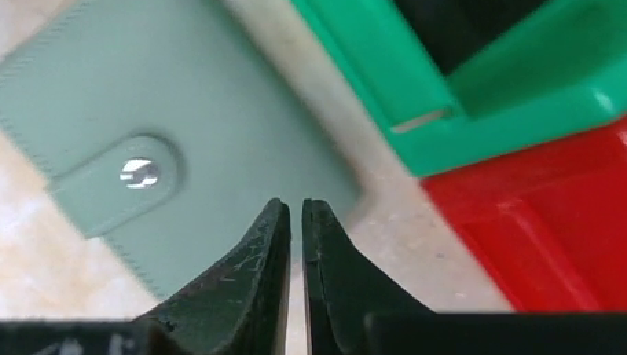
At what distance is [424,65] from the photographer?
15.5cm

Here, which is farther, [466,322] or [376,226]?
[376,226]

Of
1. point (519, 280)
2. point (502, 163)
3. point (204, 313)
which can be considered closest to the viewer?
point (204, 313)

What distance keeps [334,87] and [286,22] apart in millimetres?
27

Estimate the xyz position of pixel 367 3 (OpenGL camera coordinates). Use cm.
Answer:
(1.4, 4.6, -15.3)

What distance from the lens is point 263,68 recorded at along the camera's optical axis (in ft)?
0.607

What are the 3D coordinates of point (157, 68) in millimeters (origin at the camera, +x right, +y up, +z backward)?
(-48, 34, -179)

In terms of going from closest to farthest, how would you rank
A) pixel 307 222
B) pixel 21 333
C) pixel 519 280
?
pixel 21 333 < pixel 307 222 < pixel 519 280

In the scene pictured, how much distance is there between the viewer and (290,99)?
0.188 metres

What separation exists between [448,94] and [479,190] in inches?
1.09

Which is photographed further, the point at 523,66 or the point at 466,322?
the point at 523,66

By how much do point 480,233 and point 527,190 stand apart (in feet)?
0.080

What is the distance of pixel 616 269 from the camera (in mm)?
211

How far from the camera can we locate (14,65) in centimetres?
17.9

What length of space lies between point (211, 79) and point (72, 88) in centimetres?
4.2

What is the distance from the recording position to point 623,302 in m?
0.214

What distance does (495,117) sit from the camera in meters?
0.143

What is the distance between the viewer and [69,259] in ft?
0.697

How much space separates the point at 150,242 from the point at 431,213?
0.095 m

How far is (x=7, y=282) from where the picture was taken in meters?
0.214

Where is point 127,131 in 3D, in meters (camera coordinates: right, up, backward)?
(-0.057, 0.014, -0.183)

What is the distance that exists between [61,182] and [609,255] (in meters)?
0.186

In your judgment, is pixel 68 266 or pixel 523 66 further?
pixel 68 266
